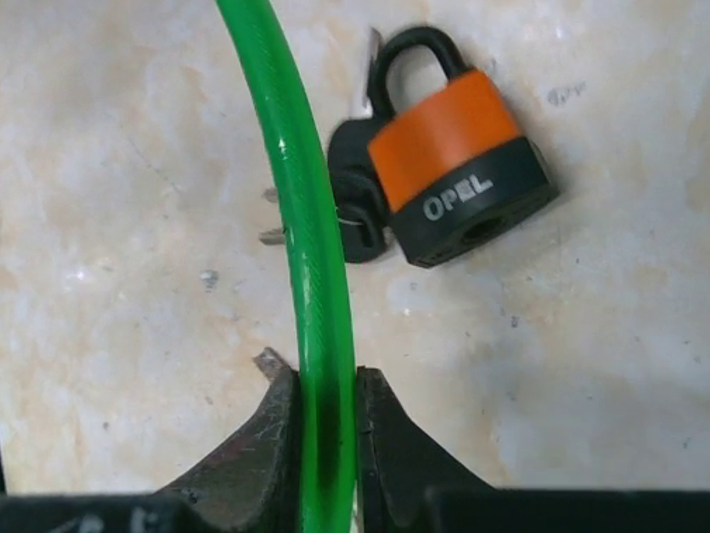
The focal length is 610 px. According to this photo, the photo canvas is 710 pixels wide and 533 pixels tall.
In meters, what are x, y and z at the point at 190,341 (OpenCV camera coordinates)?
(-0.067, 0.030, 0.246)

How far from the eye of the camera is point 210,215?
0.244 metres

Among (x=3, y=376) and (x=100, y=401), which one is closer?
(x=100, y=401)

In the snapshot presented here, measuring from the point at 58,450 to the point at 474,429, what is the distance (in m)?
0.209

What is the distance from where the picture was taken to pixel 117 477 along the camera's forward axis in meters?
0.265

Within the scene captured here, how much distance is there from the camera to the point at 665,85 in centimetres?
16.5

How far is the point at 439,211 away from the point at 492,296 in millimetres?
34

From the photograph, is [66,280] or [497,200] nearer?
[497,200]

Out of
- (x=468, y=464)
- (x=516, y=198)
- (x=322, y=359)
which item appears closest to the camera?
(x=322, y=359)

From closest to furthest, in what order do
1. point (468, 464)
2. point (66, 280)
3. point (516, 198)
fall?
point (516, 198)
point (468, 464)
point (66, 280)

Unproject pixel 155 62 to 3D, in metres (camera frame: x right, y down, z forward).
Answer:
(-0.086, -0.087, 0.264)

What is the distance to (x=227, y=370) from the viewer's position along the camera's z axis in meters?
0.236

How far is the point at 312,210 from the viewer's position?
0.415 feet

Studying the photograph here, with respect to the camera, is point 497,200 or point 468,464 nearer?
point 497,200

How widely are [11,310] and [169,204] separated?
12.1 centimetres

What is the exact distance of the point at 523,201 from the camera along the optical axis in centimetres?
16.4

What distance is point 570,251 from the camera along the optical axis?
17.5cm

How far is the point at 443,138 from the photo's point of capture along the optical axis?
0.172 m

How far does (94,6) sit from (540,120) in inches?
8.62

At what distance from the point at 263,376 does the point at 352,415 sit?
0.111m

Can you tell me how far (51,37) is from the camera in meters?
0.302

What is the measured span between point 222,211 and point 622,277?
14.8 centimetres

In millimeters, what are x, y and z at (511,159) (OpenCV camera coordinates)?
(41, -28, 162)
